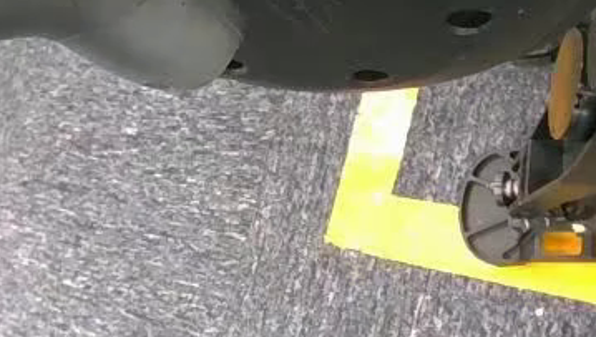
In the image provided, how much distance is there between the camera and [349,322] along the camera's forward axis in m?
0.685

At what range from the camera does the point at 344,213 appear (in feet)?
2.375

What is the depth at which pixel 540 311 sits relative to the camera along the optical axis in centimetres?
61.3

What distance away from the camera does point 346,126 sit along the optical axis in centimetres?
75.5

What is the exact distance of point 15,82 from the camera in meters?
1.032

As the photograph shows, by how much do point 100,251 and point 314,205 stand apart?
0.281 metres

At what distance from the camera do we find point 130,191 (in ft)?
2.842

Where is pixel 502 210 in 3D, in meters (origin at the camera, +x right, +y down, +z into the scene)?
(0.171, 0.036, 0.639)

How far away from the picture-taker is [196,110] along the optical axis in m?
0.853

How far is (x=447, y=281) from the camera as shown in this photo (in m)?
0.656

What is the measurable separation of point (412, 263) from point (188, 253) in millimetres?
254

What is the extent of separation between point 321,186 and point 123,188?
261 mm

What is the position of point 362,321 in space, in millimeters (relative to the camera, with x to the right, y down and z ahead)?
(59, 141, 680)

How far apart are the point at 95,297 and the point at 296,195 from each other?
0.277m

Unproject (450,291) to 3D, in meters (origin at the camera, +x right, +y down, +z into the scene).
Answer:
(0.133, 0.108, 0.652)

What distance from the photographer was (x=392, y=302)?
67.2 cm

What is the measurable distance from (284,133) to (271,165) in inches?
1.41

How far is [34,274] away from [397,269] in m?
0.478

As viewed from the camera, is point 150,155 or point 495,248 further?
point 150,155

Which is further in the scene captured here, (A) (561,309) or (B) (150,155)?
(B) (150,155)
